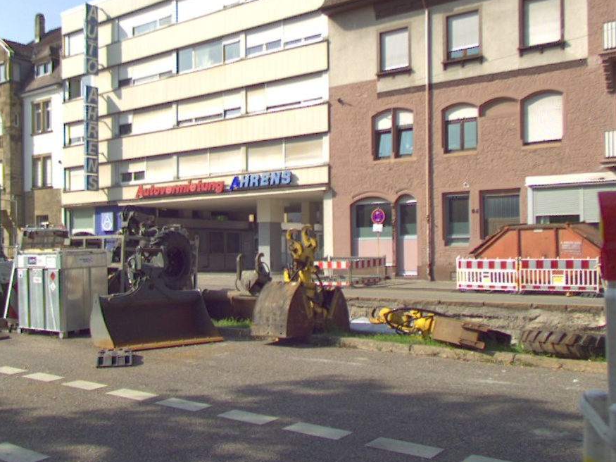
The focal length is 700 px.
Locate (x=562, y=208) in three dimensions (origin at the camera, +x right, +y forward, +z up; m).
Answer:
(9.01, 26.77, 0.78)

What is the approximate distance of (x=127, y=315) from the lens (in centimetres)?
983

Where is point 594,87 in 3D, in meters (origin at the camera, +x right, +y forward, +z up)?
(9.92, 26.34, 4.88)

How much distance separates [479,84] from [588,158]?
4877mm

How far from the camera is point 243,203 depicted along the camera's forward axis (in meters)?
38.3

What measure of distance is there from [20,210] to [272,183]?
22883 millimetres

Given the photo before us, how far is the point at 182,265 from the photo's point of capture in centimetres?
1182

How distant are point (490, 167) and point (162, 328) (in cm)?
2058

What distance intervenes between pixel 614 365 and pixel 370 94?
80.7 feet

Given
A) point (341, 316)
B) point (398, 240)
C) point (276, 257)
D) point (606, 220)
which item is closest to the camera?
point (341, 316)

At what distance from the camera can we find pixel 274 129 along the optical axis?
3373 centimetres

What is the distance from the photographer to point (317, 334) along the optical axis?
373 inches

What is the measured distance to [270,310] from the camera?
11.1m

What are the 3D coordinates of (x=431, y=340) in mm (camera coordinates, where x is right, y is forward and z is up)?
(1483, 8870, -1302)

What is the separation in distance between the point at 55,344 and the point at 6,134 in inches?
1558

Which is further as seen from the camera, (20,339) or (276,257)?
(276,257)

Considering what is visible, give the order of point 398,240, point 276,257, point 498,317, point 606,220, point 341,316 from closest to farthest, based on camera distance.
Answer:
point 341,316, point 498,317, point 606,220, point 398,240, point 276,257

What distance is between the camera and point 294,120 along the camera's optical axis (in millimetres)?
33067

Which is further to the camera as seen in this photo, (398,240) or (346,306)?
(398,240)

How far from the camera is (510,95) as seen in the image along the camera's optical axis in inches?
1095

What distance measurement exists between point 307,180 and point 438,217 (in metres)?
6.44

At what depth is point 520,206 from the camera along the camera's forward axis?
2767 centimetres

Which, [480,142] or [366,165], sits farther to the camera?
[366,165]
